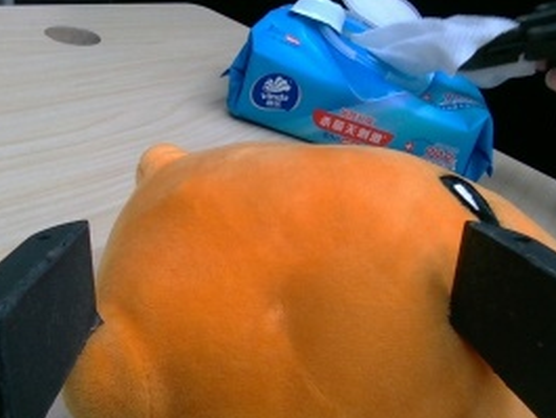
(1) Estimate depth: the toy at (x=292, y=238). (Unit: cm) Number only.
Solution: 9.7
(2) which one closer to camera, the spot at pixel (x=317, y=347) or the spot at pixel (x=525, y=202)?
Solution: spot at pixel (x=317, y=347)
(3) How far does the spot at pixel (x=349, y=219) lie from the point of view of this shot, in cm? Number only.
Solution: 9.8
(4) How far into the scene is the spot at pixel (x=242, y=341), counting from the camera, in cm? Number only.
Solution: 9.1
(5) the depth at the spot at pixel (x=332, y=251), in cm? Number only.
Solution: 9.6
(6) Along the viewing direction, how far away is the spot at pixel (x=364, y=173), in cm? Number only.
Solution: 10.5
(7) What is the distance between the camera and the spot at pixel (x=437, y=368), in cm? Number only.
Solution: 9.2
